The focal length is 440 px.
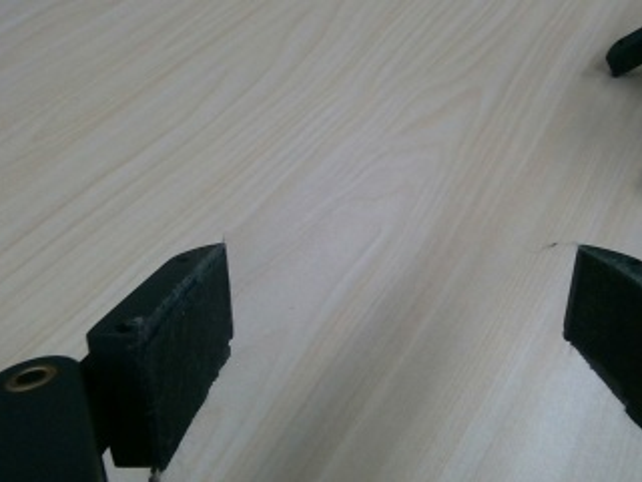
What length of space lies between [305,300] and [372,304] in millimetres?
31

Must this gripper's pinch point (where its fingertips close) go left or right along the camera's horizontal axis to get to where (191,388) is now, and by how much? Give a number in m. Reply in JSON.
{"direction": "left", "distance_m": 0.043}

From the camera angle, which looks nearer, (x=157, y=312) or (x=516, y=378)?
(x=157, y=312)

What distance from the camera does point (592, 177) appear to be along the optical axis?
9.40 inches

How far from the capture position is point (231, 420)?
0.184 metres

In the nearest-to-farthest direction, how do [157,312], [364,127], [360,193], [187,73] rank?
[157,312]
[360,193]
[364,127]
[187,73]

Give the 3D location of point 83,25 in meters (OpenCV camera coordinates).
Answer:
(-0.159, -0.145, 0.307)

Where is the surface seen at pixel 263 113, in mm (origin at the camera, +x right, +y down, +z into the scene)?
(-34, -77, 266)

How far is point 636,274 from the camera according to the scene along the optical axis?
73 millimetres

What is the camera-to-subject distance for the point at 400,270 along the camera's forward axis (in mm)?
214

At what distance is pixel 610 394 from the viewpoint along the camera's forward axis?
7.16 inches

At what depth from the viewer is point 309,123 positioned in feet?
0.859

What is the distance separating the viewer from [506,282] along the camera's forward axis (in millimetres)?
209

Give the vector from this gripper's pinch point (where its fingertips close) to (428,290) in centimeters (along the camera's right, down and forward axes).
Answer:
(3.2, 1.6, 9.6)

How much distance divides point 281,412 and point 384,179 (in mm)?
131

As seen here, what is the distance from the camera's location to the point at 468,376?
0.618ft

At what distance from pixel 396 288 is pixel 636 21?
294 millimetres

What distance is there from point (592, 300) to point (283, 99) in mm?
227

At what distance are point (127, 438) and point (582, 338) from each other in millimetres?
86

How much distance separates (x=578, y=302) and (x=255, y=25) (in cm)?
29.1

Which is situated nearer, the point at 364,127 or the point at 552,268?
the point at 552,268

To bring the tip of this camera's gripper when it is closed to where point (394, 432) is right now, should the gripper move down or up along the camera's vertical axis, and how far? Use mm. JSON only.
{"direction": "down", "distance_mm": 72}

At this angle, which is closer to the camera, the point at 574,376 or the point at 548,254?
the point at 574,376

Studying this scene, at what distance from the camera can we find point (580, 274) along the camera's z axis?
8.6cm

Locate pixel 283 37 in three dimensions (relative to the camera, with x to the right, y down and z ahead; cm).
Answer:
(-2.5, -13.9, 30.0)

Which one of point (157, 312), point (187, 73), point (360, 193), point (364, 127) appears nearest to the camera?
point (157, 312)

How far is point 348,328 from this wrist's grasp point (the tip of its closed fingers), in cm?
9.5
